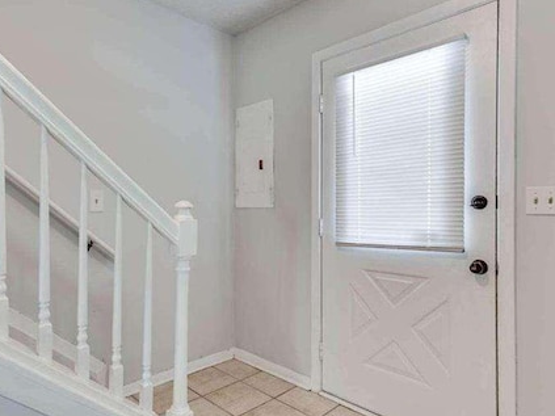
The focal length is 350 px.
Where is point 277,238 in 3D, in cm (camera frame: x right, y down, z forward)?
(-1, 21, 247)

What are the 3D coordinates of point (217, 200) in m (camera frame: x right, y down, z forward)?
(-0.47, -0.06, 2.65)

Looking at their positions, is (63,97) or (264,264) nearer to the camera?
(63,97)

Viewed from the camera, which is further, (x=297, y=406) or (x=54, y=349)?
(x=297, y=406)

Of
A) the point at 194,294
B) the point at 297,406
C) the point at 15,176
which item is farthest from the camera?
the point at 194,294

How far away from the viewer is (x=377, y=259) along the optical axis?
6.53 ft

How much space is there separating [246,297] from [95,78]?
1794 mm

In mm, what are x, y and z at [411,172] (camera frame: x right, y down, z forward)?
(660, -176, 1866)

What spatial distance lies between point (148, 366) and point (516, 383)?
1.51m

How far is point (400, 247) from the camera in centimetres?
190

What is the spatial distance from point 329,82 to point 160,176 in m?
1.22

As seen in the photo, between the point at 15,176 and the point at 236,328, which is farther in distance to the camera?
the point at 236,328

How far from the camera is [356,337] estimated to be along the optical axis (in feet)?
6.76

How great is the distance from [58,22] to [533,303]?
267 centimetres

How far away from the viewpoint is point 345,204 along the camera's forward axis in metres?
2.12

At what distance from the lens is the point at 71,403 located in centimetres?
99

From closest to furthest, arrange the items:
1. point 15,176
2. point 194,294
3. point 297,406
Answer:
point 15,176 → point 297,406 → point 194,294

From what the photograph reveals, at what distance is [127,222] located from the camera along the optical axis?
6.94 feet

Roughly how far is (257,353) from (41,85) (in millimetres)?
2195

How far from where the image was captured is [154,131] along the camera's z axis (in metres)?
2.26

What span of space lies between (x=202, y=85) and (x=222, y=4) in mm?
537

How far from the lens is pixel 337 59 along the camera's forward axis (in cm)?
213

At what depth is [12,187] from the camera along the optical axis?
1656mm
